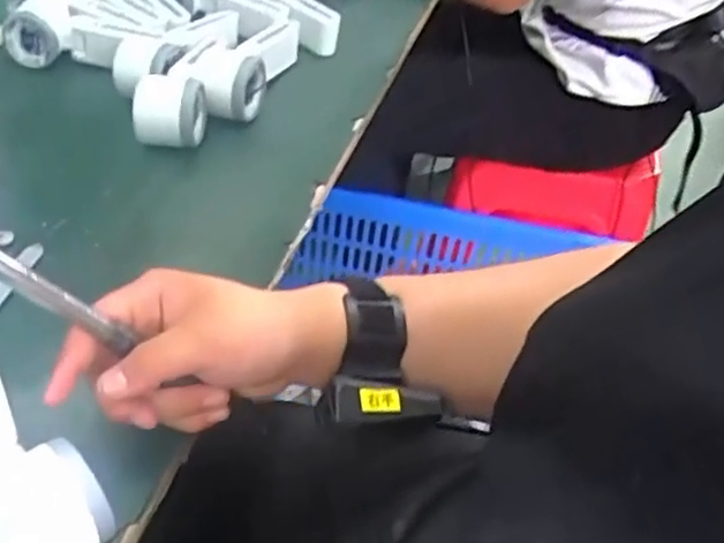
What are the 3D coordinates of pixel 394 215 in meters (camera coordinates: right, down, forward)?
(0.044, -0.087, 1.213)

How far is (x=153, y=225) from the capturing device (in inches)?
26.56

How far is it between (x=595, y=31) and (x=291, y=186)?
1.546ft

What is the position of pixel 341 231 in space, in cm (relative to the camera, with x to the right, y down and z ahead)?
(-3.9, -6.4, 123.3)

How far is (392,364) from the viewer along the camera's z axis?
1.470 ft

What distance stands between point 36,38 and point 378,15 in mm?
415

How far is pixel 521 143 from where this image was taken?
1.185 meters

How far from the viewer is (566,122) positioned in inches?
46.40

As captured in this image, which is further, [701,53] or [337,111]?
[701,53]

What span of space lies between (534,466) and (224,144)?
1.591 feet

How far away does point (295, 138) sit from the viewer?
0.866m

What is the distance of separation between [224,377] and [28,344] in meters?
0.152

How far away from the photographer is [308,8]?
2.651ft

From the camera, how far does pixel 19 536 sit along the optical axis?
0.329 m

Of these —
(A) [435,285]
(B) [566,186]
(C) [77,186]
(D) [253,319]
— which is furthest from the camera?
(B) [566,186]

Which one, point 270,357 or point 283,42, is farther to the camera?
point 283,42

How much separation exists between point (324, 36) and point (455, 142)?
399mm

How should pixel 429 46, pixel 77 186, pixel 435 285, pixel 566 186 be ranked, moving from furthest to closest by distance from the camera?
pixel 566 186 → pixel 429 46 → pixel 77 186 → pixel 435 285

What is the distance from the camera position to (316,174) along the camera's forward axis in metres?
0.916

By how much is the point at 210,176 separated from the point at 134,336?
341 millimetres

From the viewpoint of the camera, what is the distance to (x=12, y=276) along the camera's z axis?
340 mm

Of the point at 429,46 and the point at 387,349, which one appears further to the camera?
the point at 429,46

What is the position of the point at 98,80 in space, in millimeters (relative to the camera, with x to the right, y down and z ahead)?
(-279, -203, 762)
